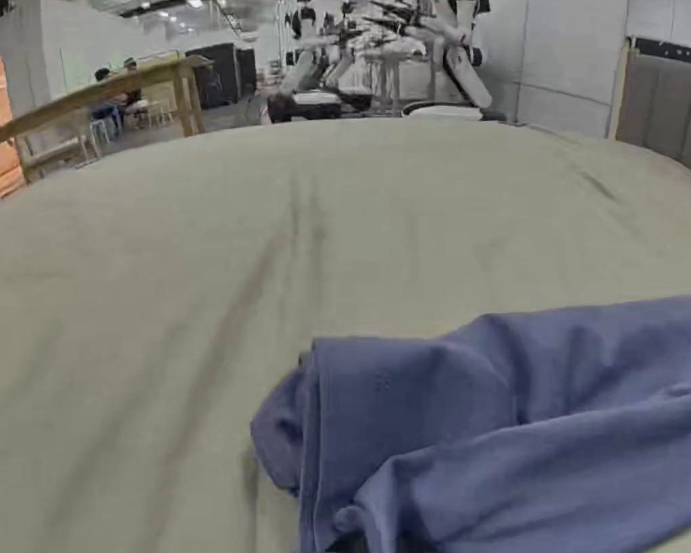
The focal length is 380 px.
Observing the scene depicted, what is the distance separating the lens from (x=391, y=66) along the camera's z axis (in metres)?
3.922

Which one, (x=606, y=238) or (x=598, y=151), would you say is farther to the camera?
(x=598, y=151)

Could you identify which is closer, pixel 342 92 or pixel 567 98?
pixel 567 98

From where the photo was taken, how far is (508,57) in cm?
302.1

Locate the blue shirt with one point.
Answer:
[573,424]

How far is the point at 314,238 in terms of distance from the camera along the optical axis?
30.6 cm

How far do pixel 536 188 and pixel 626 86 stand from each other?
1110 mm

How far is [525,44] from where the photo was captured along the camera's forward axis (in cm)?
277.8

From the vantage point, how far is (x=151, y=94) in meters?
6.334

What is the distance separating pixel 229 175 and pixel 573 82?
3.038 meters

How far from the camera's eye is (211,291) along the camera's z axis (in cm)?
24.6

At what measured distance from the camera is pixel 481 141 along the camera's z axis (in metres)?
0.729

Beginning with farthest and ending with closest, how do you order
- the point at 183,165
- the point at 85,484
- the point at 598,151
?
the point at 598,151 > the point at 183,165 > the point at 85,484

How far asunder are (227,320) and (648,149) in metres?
1.387

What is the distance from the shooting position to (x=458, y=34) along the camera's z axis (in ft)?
6.842

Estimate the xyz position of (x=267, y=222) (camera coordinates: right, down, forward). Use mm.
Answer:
(-69, -50, 343)

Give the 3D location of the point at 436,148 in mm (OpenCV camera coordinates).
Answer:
(147, -223, 628)

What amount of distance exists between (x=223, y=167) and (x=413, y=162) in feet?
0.931
